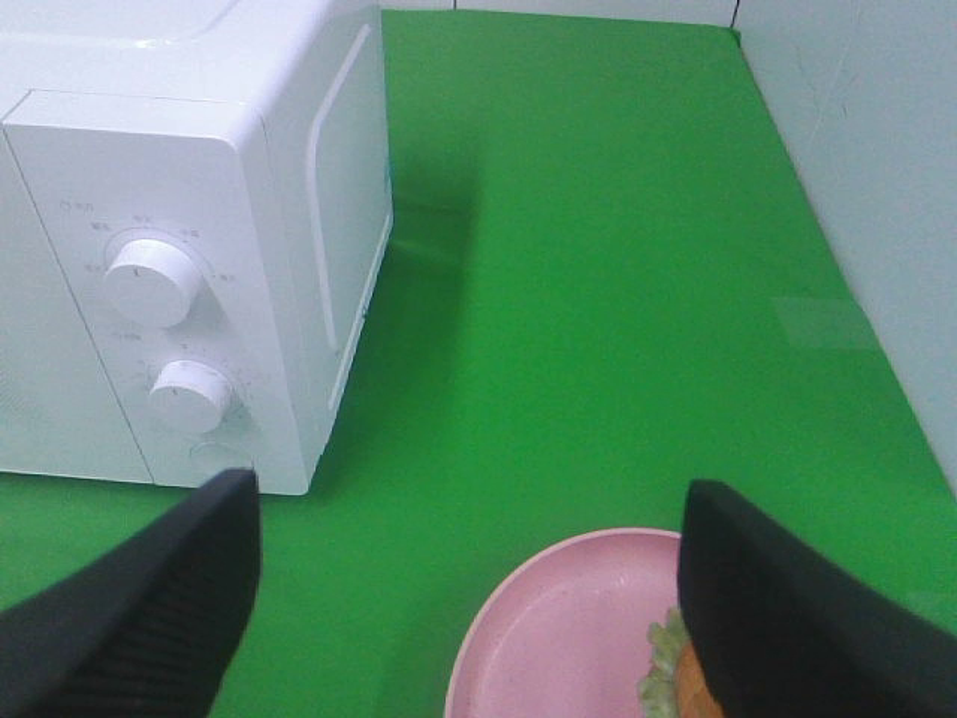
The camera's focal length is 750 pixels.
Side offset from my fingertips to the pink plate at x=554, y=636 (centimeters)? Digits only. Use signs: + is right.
+4.3

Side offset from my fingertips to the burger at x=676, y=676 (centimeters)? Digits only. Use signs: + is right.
+8.6

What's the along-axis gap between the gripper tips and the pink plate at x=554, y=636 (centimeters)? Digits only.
20.8

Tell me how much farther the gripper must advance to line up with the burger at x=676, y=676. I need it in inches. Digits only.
5.6

